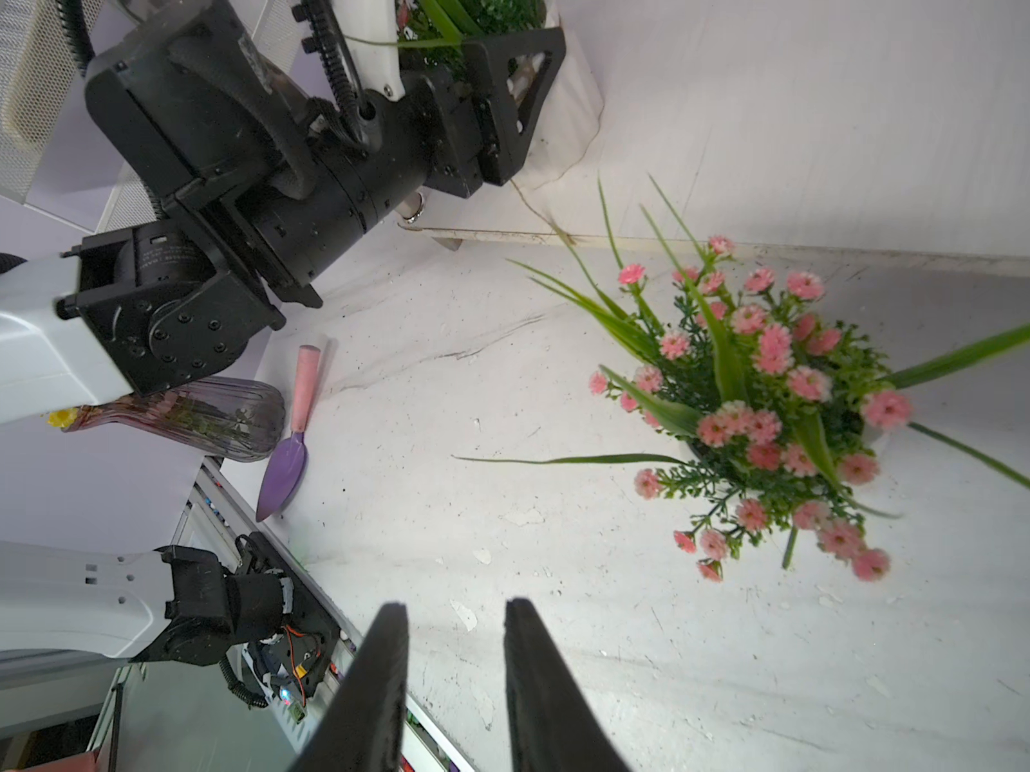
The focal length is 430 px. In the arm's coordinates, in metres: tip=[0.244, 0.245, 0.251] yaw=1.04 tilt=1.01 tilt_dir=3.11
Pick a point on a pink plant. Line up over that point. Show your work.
Pink plant: at (885, 406)
Spot straight below the gripper: (685, 587)
Offset right in the image ≈ 0.092 m
Offset up in the image ≈ 0.053 m
Image right, in the arm's axes = (cos(yaw), sin(yaw)) = (cos(1.04), sin(1.04)) = (0.506, 0.862)
Image up, in the arm's axes = (-sin(yaw), cos(yaw)) = (-0.862, 0.506)
Move = offset right * image right + offset up * image up = 0.092 * (0.506, 0.862) + 0.053 * (-0.862, 0.506) = (0.001, 0.106) m
New position = tip + move = (0.244, 0.245) + (0.001, 0.106) = (0.245, 0.351) m
Distance to move = sqrt(0.001^2 + 0.106^2) = 0.106 m
Lined up to begin with (within 0.02 m)? 0.106 >= 0.02, so no
